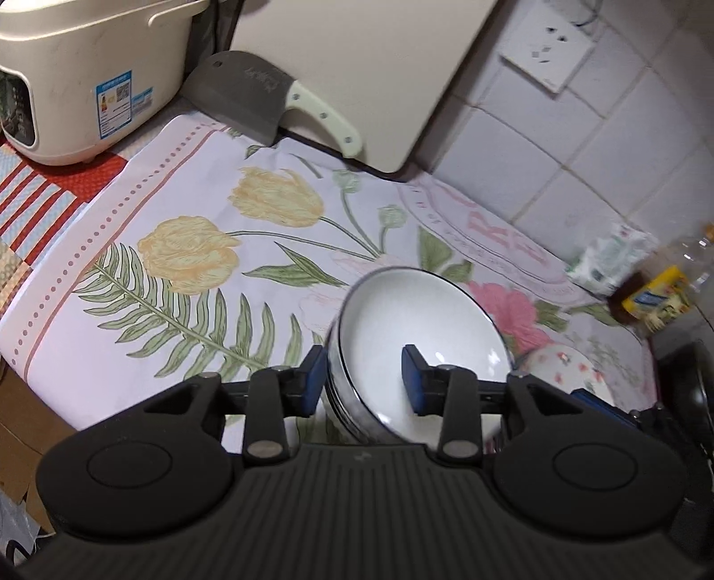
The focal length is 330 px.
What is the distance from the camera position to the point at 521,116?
1.153ft

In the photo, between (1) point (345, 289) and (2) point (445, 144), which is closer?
(1) point (345, 289)

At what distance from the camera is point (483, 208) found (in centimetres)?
46.5

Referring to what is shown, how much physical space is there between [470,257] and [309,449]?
0.364 m

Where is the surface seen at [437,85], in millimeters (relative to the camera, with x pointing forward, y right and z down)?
(316, 85, -207)

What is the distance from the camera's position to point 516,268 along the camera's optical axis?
418 millimetres

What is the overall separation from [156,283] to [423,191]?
1.089 ft

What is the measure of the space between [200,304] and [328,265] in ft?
0.401

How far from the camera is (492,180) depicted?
1.430 feet

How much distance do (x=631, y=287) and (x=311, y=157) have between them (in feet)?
1.858

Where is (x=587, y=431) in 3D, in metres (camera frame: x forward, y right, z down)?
(0.056, 0.052, 0.036)

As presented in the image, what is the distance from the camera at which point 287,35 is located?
30.4 centimetres

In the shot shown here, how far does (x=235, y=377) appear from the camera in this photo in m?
0.225

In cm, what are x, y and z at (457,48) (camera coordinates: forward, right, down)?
(28.2, 10.2, -23.9)

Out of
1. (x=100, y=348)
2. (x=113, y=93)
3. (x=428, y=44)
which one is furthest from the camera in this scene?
(x=428, y=44)

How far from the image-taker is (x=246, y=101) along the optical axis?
346mm

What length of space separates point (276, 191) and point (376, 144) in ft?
0.443

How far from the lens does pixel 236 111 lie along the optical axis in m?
0.352

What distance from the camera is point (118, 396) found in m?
0.181

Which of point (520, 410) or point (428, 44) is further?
point (428, 44)

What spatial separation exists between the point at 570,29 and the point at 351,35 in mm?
254

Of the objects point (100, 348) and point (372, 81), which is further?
point (372, 81)

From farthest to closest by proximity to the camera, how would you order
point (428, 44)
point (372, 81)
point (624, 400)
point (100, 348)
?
point (624, 400) → point (372, 81) → point (428, 44) → point (100, 348)
